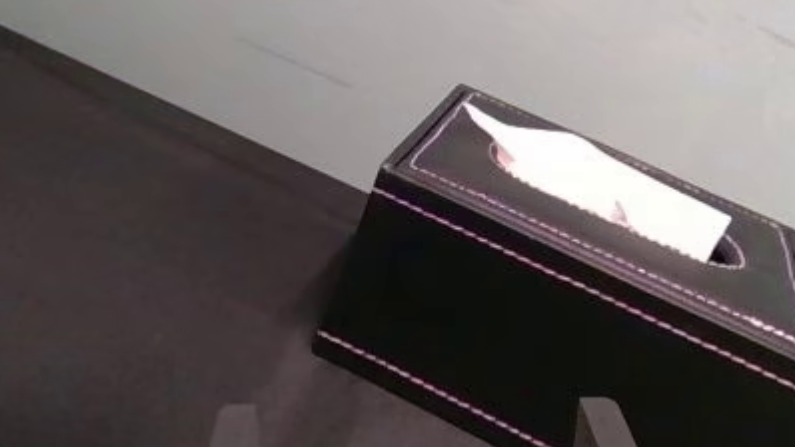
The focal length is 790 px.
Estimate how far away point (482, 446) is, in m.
0.322
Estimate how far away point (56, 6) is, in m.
0.818
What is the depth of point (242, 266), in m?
0.376
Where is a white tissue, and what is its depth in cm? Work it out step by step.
Position in the image: (556, 162)
Edge pixels: (482, 129), (721, 235)
Apparent size = √((721 - 482)² + (235 - 129)²) = 261 px
Real size ≈ 10.7 cm
Depth = focal length × real size / apparent size = 790 × 10.7 / 261 = 32.4 cm
